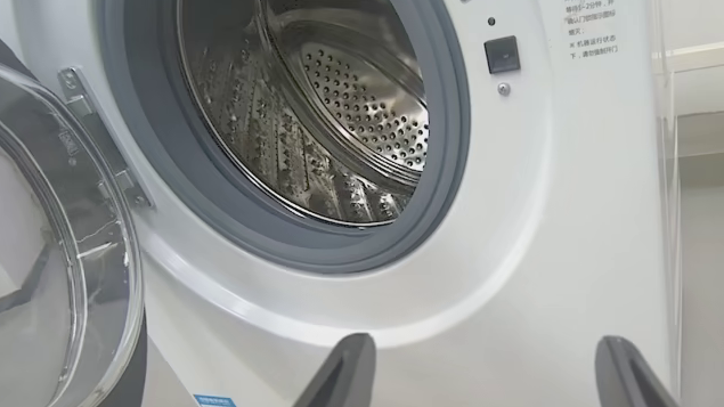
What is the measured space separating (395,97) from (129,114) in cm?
34.1

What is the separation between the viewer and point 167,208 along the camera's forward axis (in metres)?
0.589

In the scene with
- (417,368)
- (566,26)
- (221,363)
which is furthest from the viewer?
(221,363)

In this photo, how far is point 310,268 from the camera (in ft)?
1.794

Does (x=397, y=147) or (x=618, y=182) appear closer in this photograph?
(x=618, y=182)

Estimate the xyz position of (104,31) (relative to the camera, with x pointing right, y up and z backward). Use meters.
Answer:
(-0.206, 0.138, -0.515)

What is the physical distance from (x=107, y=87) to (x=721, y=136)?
1.020 m

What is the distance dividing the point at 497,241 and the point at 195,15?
380 millimetres

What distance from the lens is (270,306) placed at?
0.593 meters

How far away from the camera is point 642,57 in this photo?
312mm

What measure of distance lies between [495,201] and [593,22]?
0.151 m

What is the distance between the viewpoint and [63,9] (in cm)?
52.5

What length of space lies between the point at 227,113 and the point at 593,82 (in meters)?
0.418

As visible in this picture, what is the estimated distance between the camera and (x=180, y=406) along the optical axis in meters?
0.950

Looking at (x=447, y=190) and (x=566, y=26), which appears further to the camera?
(x=447, y=190)

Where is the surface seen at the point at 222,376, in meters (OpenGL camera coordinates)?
(-0.162, -0.206, -0.682)

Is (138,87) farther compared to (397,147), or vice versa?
(397,147)

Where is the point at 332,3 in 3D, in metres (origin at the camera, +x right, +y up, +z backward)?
(-0.034, 0.250, -0.753)

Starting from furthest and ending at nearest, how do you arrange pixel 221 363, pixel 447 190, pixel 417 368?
pixel 221 363
pixel 417 368
pixel 447 190

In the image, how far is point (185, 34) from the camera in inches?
22.99

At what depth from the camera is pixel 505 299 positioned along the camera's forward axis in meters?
0.439

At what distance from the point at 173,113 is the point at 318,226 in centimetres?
16.6

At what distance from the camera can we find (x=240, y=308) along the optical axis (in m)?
0.602
